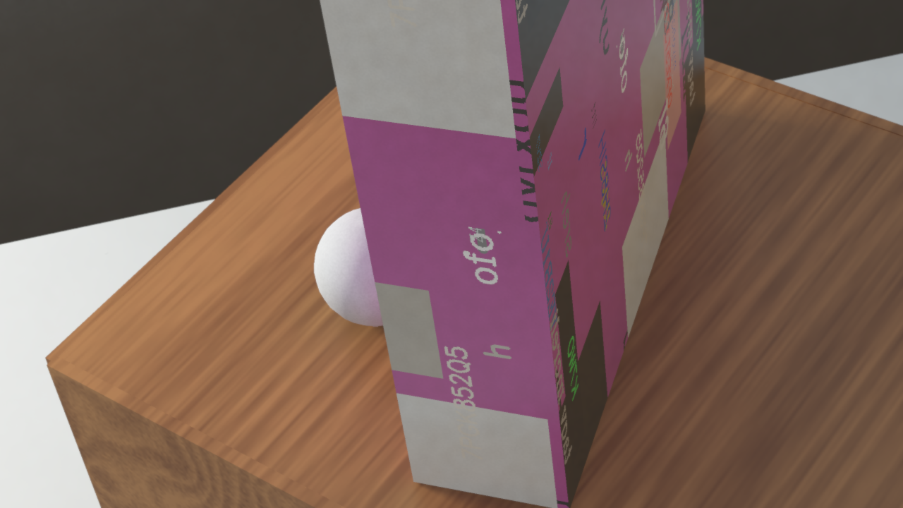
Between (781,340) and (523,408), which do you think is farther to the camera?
(781,340)

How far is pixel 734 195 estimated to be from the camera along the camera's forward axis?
0.730 metres

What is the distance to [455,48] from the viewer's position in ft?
1.652

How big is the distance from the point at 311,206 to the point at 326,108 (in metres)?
0.058

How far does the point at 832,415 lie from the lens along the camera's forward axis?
650mm

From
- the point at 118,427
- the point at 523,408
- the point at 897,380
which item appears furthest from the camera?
the point at 118,427

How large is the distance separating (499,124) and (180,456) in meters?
0.226

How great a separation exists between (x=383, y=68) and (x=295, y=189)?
24.7 centimetres

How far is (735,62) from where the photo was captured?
1485mm

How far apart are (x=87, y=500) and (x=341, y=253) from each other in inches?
16.76

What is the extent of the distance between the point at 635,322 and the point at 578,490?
7.8 cm

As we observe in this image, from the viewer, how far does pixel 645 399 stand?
66.3 centimetres

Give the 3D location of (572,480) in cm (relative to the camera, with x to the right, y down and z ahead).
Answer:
(3.9, 7.4, 63.0)

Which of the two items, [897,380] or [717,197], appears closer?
[897,380]

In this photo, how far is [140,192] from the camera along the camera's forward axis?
57.44 inches

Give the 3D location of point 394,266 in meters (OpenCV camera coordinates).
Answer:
(-0.017, 0.004, 0.573)

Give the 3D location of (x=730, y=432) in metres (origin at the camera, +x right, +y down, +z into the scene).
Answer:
(0.094, 0.060, 0.649)

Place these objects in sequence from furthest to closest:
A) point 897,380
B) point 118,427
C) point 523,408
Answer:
1. point 118,427
2. point 897,380
3. point 523,408

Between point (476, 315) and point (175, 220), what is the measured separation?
64.8 centimetres

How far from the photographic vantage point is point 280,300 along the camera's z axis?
717 mm

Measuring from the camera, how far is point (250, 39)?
138.2cm

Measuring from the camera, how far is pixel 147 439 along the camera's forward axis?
69.4cm
